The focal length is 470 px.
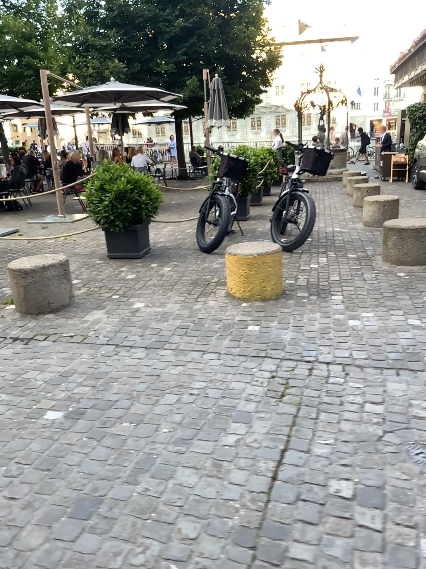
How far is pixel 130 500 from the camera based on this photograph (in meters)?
1.79

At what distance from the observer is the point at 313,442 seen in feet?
6.87

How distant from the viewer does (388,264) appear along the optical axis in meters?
4.80

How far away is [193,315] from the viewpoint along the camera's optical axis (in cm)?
377

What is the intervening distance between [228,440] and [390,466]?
0.69 meters

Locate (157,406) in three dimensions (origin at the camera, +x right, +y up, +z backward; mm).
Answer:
(-283, -667, -2463)

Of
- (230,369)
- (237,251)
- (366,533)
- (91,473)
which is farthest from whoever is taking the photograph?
(237,251)

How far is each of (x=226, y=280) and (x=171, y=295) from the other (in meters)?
0.58

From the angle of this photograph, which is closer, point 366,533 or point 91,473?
point 366,533

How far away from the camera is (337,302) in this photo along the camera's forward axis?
12.8ft

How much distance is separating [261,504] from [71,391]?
1.36 meters

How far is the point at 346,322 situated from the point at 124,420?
187cm

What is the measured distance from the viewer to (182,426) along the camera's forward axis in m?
2.27

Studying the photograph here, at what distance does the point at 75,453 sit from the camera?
2.09 meters

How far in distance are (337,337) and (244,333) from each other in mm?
646

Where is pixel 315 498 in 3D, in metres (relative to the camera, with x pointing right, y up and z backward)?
(0.38, -0.81, -1.75)

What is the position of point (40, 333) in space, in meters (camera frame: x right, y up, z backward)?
(-1.31, -0.42, -3.60)

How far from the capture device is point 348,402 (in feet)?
7.93

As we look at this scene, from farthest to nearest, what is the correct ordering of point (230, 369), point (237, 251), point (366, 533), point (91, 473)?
point (237, 251) > point (230, 369) > point (91, 473) > point (366, 533)

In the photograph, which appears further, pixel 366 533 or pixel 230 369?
pixel 230 369

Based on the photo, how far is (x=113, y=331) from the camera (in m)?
3.55

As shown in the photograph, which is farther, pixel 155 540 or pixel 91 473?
pixel 91 473

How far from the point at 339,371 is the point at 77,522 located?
65.3 inches
